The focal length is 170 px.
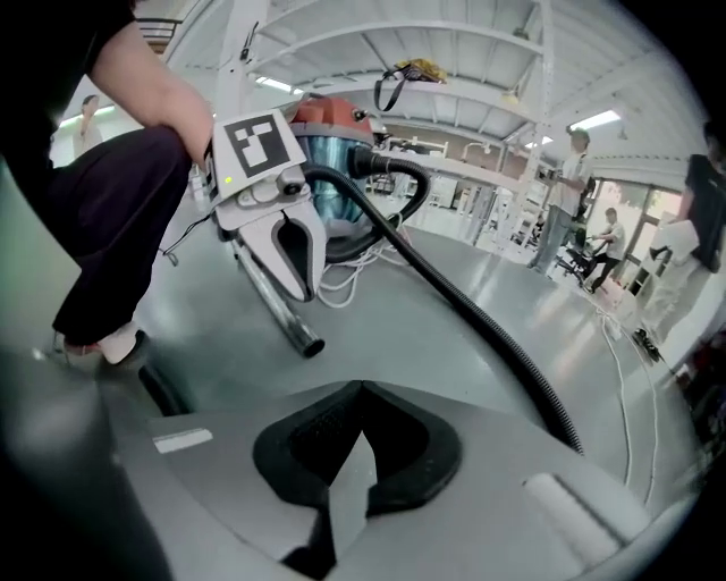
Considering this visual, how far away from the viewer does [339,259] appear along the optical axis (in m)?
0.424

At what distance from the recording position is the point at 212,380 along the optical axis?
0.185 metres

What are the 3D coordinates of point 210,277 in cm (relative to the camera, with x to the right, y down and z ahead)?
(-39.5, -4.2, 35.8)

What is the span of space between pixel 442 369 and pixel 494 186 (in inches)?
52.96

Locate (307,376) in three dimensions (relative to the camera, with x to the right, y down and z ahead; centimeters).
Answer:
(-7.7, 11.6, 22.1)

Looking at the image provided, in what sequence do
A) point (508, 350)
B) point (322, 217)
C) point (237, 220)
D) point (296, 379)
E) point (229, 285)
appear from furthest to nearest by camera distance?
point (322, 217)
point (229, 285)
point (508, 350)
point (296, 379)
point (237, 220)

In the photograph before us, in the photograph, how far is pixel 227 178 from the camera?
105 mm

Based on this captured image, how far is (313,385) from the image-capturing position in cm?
21.2

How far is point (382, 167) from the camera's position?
0.374 metres

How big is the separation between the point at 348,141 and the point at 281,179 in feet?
1.157

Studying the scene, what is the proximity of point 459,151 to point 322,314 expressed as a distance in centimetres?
635.4

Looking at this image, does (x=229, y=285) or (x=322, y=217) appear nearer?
(x=229, y=285)

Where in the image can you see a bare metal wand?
[277,301]

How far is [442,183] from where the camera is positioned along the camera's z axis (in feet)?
13.904

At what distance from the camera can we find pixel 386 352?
0.267m

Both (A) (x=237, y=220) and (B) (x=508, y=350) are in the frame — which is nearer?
(A) (x=237, y=220)

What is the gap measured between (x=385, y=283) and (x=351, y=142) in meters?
0.378

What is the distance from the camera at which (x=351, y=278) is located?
1.335 feet
